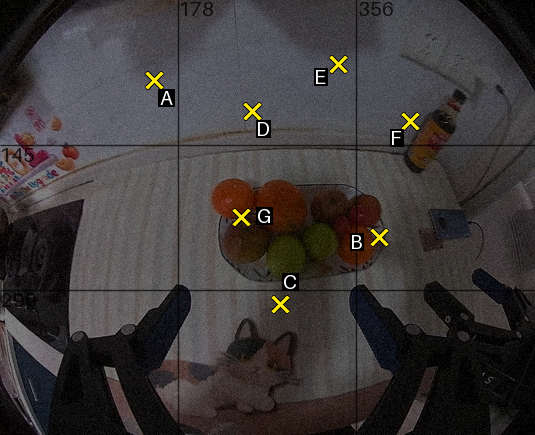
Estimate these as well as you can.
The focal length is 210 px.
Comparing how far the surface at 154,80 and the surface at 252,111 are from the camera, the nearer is the surface at 154,80.
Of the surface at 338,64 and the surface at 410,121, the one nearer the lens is the surface at 338,64.
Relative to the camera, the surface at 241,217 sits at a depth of 11.5 inches.
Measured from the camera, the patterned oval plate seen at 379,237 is 12.3 inches away.
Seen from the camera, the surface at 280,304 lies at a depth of 11.7 inches.
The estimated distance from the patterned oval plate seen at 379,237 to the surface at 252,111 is 12.5 inches.
